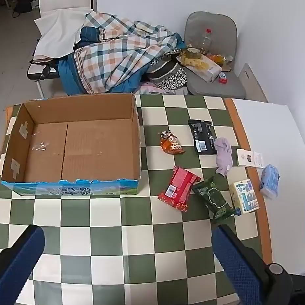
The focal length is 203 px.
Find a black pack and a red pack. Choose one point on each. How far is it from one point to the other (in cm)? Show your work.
Black pack: pixel (202, 135), depth: about 57.9 cm
Red pack: pixel (178, 188), depth: about 50.1 cm
Gap in the image plane: about 17.8 cm
Depth gap = 57.9 - 50.1 = 7.8 cm
Total distance = sqrt(gap in the image plane^2 + depth gap^2) = sqrt(17.8^2 + 7.8^2) = 19.4 cm
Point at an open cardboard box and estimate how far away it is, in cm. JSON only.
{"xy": [73, 143], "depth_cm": 57.0}
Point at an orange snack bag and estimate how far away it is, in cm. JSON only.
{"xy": [171, 142], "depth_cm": 53.9}
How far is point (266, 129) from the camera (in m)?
0.626
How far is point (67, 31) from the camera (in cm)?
108.0
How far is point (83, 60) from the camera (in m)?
1.023
